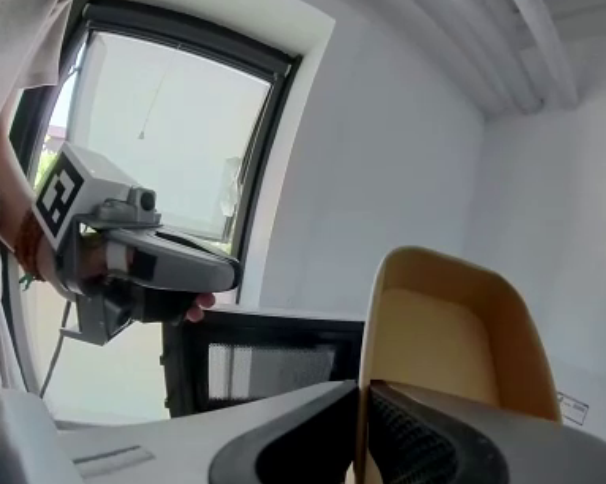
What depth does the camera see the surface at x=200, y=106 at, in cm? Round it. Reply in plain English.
The depth at the surface at x=200, y=106 is 96 cm.
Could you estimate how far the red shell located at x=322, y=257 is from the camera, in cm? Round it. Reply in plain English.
The camera can't see the red shell from here.
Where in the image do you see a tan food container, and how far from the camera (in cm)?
x=448, y=332, 14 cm
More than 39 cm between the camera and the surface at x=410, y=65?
yes
